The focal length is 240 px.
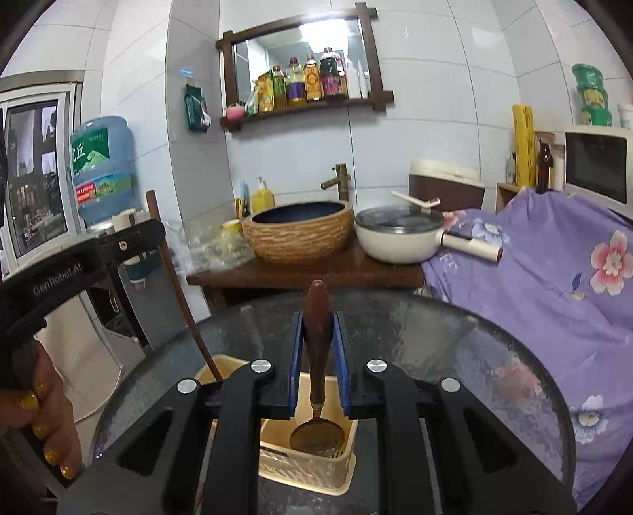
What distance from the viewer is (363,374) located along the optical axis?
74 millimetres

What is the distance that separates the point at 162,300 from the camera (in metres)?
0.852

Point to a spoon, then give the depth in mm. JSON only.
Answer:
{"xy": [317, 357], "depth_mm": 111}

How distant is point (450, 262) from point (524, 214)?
41.0 centimetres

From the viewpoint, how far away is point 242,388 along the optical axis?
0.064 metres

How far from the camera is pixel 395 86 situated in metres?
0.819

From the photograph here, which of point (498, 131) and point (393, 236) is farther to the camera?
point (498, 131)

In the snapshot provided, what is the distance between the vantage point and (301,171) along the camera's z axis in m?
1.045

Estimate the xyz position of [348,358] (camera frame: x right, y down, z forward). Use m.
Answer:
(0.011, 0.037, 0.082)

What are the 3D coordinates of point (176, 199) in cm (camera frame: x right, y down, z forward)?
(-50.2, -20.1, 75.6)

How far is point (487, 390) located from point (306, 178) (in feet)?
3.316

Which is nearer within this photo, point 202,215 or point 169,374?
point 169,374

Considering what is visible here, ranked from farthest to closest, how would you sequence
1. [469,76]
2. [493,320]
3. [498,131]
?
[498,131], [469,76], [493,320]

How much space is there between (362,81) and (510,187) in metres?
0.768

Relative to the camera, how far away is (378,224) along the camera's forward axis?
0.671m

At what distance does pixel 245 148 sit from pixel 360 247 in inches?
28.02

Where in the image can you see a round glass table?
[455,349]

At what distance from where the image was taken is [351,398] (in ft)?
0.214

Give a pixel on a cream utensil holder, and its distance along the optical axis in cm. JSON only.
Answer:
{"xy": [309, 464], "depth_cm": 12.1}

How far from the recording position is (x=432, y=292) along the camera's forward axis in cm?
61.2
